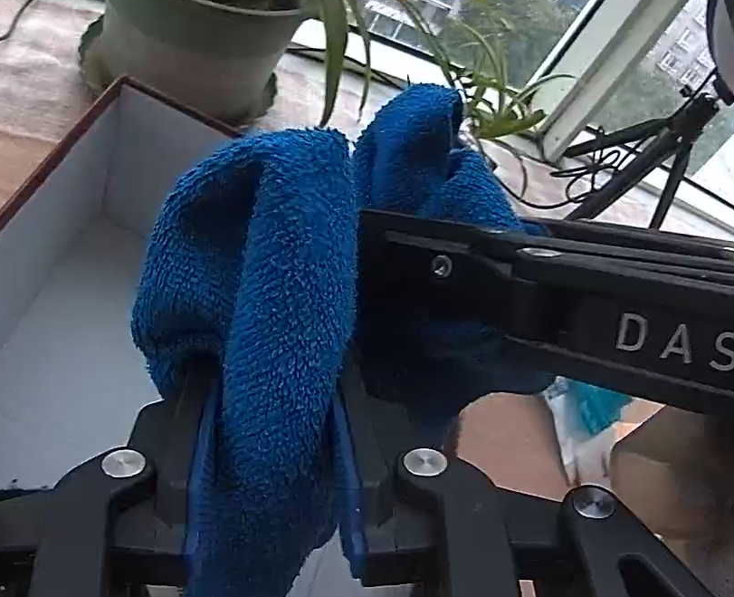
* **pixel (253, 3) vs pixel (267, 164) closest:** Pixel (267, 164).
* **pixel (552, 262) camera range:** 91 millimetres.
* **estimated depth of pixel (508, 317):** 100 millimetres.
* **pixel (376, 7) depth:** 475 millimetres.
